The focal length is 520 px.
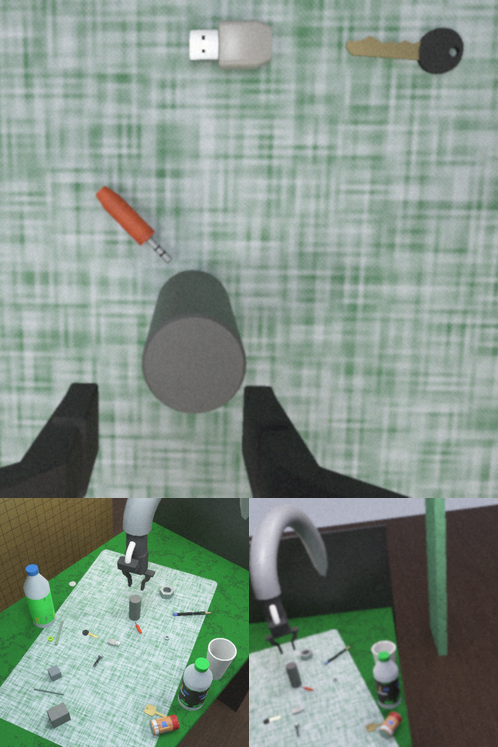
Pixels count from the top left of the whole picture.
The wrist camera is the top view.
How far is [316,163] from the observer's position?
0.775 ft

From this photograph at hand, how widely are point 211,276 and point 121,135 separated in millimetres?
74

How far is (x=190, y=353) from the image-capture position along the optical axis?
163 millimetres

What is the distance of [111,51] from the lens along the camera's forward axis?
8.64 inches

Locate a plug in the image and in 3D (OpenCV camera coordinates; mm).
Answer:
(129,220), at (-51, -12, 221)

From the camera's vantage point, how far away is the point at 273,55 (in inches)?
8.95

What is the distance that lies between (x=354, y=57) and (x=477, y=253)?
0.102 meters

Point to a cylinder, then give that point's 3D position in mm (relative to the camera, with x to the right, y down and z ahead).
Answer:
(193, 345), at (-17, 30, 163)

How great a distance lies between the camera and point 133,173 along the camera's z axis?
0.228 m

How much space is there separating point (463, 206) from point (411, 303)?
48 mm

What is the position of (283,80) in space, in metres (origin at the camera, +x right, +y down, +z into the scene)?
(0.014, -0.072, 0.229)

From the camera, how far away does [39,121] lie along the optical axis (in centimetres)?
22.0

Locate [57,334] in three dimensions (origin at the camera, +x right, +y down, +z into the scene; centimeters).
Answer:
(-8.9, 4.0, 23.4)

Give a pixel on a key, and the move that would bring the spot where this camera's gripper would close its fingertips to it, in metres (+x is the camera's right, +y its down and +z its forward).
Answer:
[420, 51], offset (0.087, -0.117, 0.125)

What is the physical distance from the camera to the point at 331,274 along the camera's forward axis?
0.244m

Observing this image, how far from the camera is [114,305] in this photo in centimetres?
23.5
